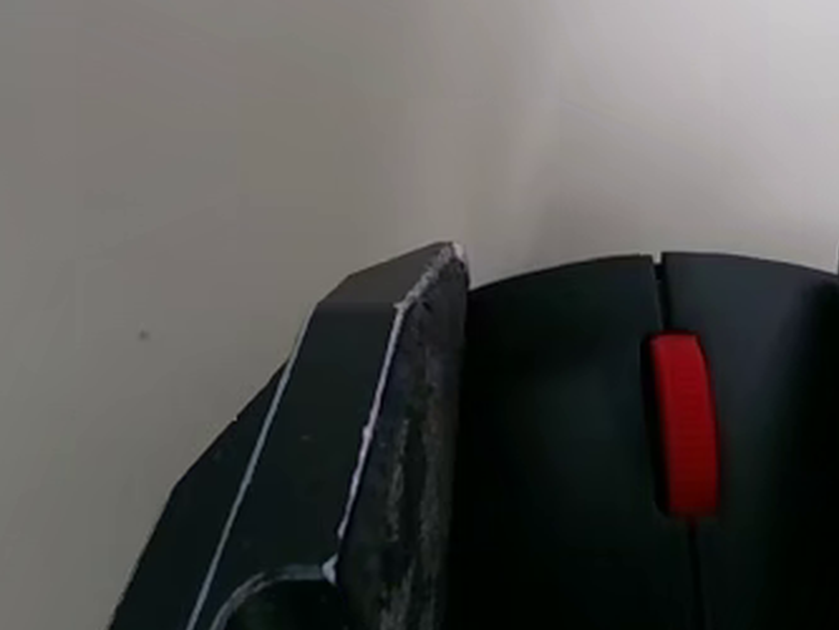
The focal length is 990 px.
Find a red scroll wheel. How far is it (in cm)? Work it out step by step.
Location: (684, 419)
Endpoints: (676, 332), (697, 517)
Size in the image = sqrt((697 - 676)^2 + (517 - 332)^2) = 186 px
True size: about 1.6 cm
Depth = focal length * true size / size in the image = 990 * 1.6 / 186 = 8.5 cm
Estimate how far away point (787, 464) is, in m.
0.09
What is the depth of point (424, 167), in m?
0.12
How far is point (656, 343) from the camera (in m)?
0.09
